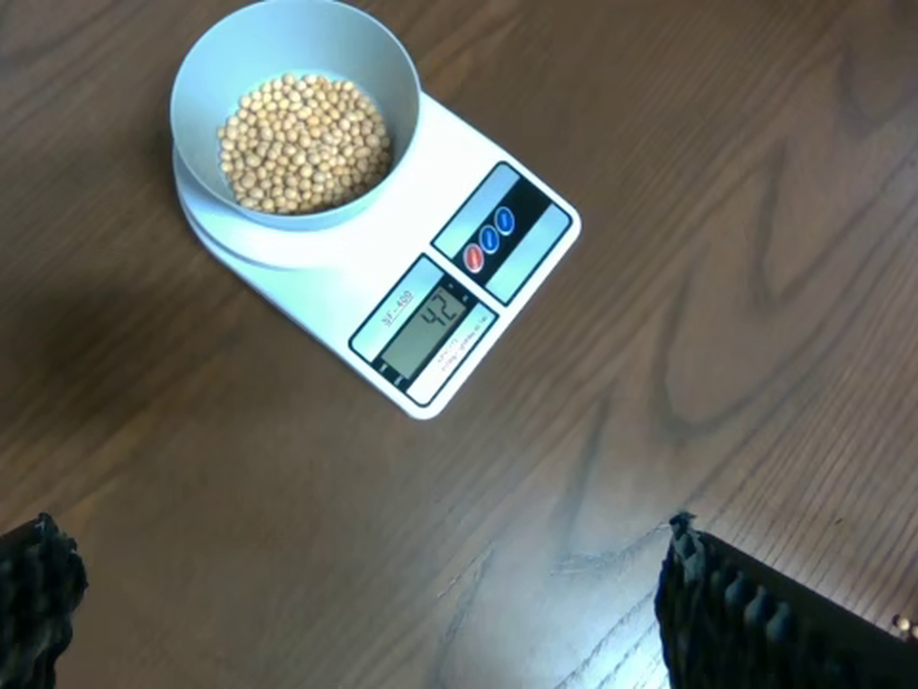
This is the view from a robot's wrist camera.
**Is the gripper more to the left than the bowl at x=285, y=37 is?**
no

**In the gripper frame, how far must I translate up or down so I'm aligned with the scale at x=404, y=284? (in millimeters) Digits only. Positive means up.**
-49

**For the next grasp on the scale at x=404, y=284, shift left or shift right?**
right

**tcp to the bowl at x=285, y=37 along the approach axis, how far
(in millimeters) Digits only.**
291

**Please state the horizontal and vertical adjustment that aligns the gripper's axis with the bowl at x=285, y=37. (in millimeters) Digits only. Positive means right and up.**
-45, 74

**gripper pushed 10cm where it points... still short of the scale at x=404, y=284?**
yes

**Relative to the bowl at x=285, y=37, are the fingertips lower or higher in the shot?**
lower

